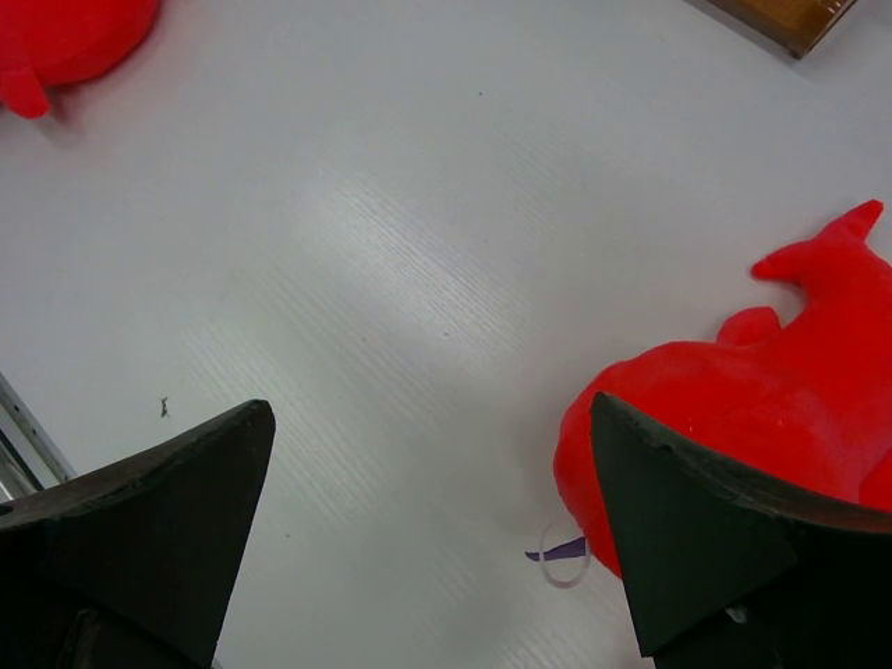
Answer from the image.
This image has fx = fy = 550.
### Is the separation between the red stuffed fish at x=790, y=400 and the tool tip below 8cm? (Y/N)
N.

